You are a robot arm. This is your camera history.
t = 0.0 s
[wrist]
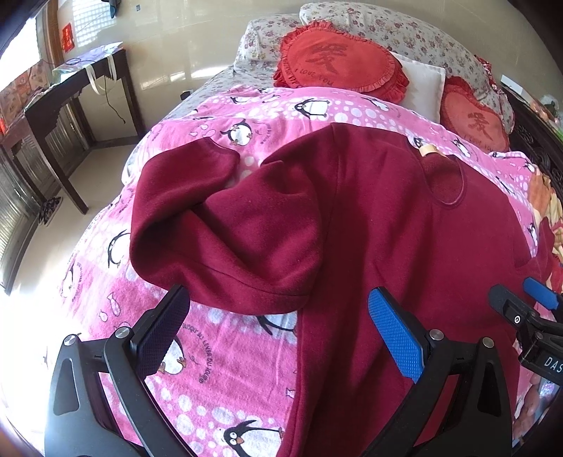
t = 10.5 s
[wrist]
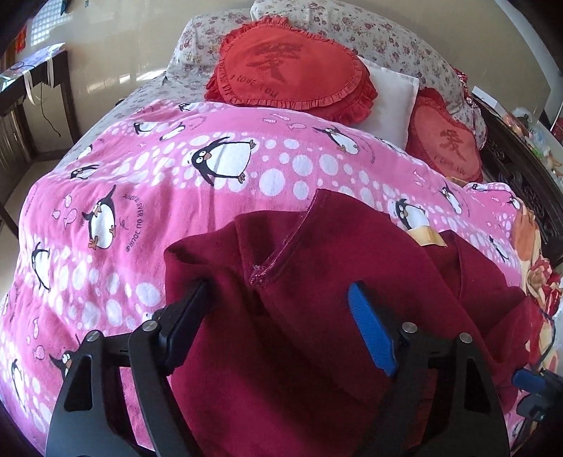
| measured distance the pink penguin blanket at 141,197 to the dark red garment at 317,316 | 6.0 inches |
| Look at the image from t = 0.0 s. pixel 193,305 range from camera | 7.1 inches |
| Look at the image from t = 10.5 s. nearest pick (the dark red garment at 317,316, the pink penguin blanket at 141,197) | the dark red garment |
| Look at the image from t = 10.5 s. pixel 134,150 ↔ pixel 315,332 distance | 11.1 inches |
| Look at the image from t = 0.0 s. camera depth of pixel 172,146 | 11.2 inches |
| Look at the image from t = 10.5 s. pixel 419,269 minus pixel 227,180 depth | -1.4 inches |
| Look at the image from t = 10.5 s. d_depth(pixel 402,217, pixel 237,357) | 3.5 inches |
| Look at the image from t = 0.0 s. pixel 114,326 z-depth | 6.0 inches |
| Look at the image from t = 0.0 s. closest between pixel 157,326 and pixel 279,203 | pixel 157,326 |
